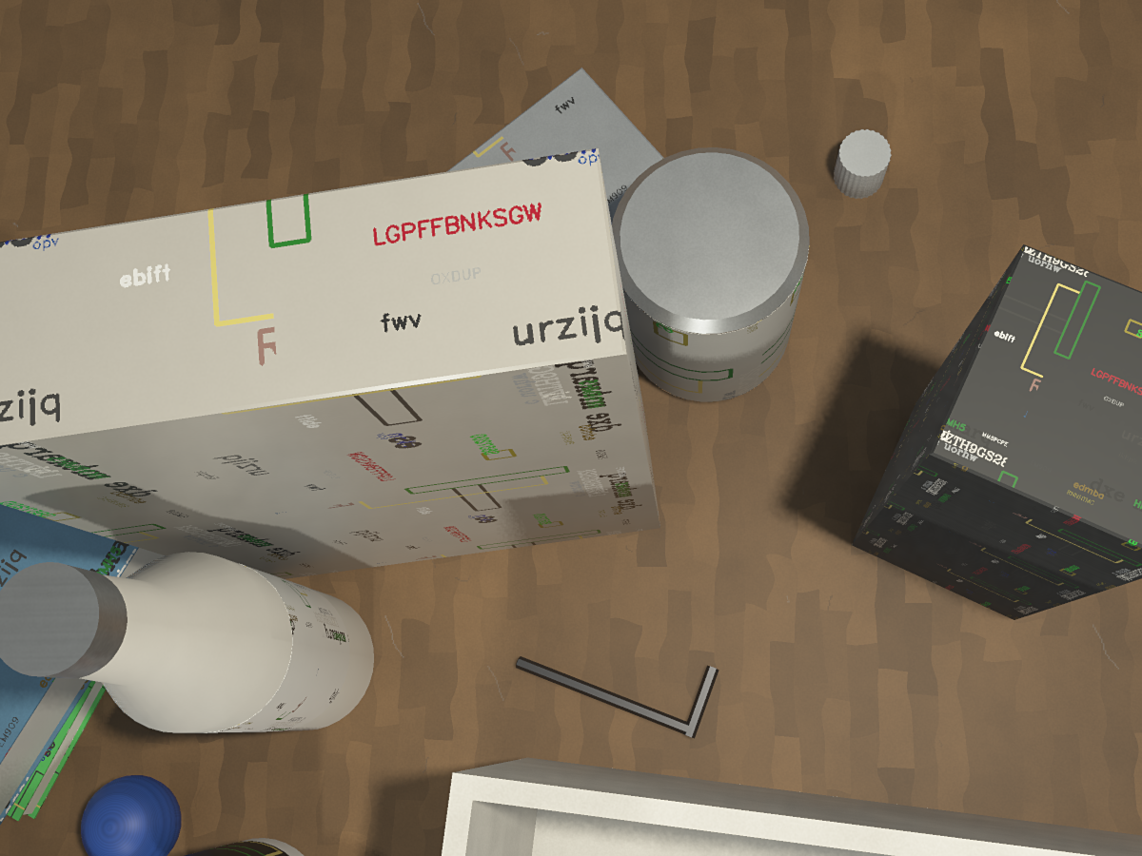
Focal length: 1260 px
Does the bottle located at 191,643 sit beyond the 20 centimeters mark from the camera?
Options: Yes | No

Yes

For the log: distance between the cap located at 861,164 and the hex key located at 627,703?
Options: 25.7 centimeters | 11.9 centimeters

25.7 centimeters

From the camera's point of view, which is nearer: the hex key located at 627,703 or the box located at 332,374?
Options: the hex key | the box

the box

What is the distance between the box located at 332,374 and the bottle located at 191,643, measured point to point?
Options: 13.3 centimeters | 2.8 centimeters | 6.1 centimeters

13.3 centimeters

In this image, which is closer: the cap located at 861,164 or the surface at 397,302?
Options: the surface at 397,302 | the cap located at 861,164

the surface at 397,302

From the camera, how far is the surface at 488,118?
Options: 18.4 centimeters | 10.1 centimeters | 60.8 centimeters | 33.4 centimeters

60.8 centimeters

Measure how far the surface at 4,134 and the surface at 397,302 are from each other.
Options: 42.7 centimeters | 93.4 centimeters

42.7 centimeters

